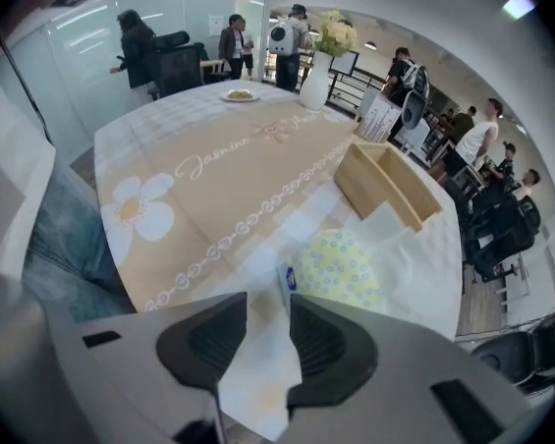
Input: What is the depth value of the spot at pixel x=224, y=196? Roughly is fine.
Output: 0.22 m
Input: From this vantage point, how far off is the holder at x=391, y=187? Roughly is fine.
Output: 0.17 m
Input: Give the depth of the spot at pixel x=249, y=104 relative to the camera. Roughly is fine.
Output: 0.43 m
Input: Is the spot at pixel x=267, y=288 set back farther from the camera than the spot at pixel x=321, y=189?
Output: No
